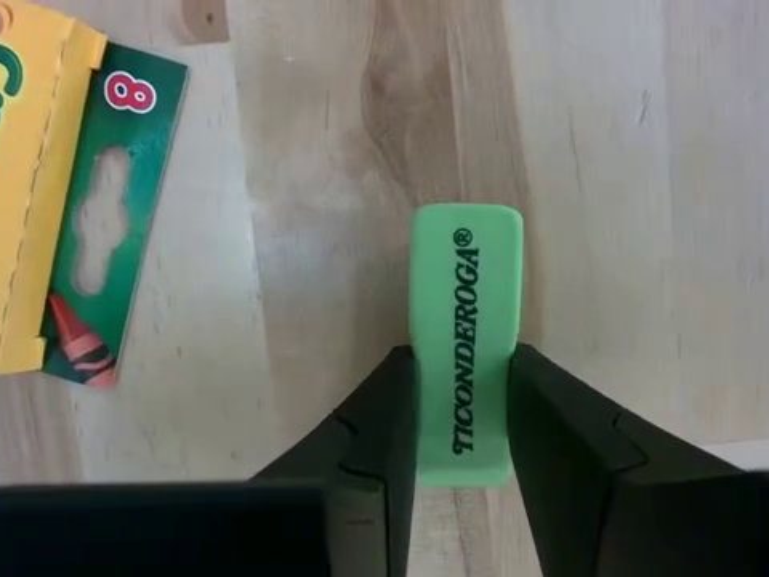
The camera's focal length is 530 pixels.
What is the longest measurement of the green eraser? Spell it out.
Two inches.
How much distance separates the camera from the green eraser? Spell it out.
Four inches.
